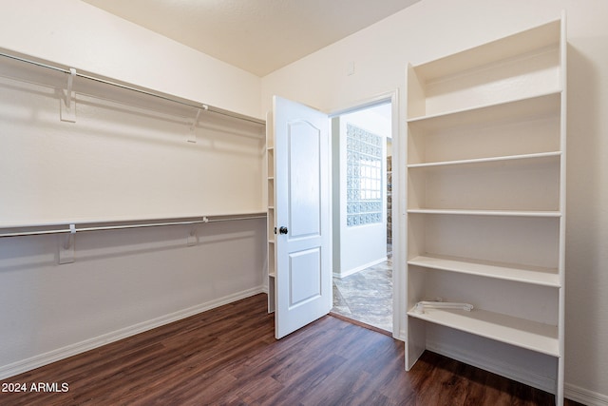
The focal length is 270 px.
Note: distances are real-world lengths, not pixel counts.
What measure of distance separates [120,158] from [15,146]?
0.62 metres

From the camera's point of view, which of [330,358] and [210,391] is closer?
[210,391]

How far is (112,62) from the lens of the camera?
2303mm

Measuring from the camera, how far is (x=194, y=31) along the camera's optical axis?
2.55 meters

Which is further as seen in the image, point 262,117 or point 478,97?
point 262,117

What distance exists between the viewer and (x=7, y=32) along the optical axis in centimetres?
187

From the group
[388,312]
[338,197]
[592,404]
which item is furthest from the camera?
[338,197]

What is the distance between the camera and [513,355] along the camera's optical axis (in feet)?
5.91

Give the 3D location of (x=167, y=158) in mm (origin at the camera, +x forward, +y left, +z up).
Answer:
(2645, 1326, 434)

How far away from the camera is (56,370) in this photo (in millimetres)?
1913

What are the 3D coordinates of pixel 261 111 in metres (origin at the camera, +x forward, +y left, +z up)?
(3.52, 0.55, 1.18)

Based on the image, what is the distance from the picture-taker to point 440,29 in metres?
2.08

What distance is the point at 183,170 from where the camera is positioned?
2.75m

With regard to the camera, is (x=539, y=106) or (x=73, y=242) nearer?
(x=539, y=106)

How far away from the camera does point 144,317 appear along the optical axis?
2.49 metres

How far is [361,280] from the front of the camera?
3973mm

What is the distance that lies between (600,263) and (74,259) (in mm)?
3505

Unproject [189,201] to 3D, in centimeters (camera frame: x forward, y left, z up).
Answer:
(279, 117, 2)

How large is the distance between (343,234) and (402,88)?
2.40 m

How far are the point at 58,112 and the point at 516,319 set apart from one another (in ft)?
11.7

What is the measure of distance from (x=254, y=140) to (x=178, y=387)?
2540mm

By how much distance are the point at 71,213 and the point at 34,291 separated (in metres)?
0.59

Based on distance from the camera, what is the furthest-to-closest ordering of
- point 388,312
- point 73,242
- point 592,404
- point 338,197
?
point 338,197 > point 388,312 > point 73,242 > point 592,404
